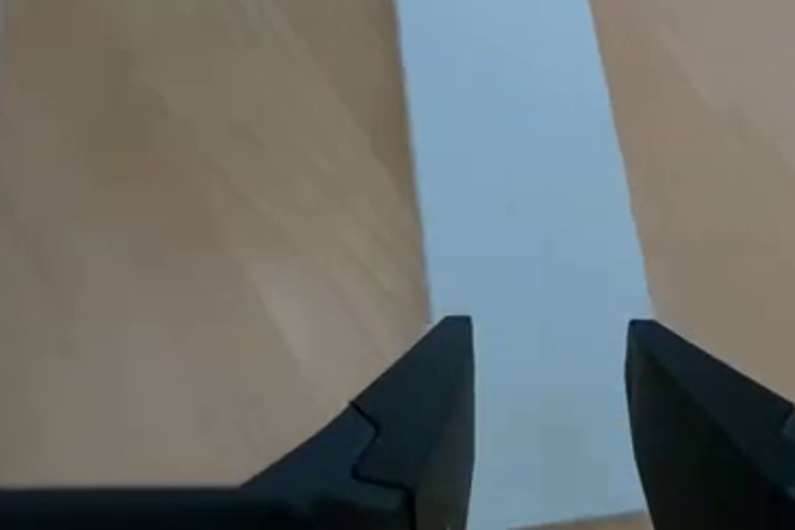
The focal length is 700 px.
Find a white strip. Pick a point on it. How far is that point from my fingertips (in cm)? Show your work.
Where the fingertips would meet: at (545, 351), depth ≈ 10.9 cm
White strip: at (530, 239), depth ≈ 18.1 cm
Ahead = object depth − fingertip depth = 18.1 − 10.9 = 7.2 cm
Right of the fingertips ≈ 0.3 cm
Down from the fingertips ≈ -1.7 cm
Straight-line distance = √(ahead² + right² + down²) = √(7.2² + 0.3² + (-1.7)²) = 7.4 cm
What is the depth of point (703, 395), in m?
0.076
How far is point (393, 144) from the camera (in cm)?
19.1
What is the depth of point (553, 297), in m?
0.176
